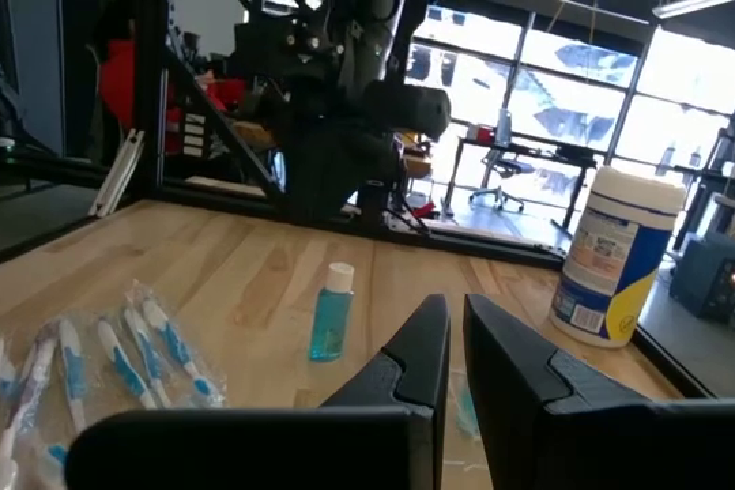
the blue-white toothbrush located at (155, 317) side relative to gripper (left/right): Left.
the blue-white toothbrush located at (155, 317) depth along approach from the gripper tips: 26 centimeters.
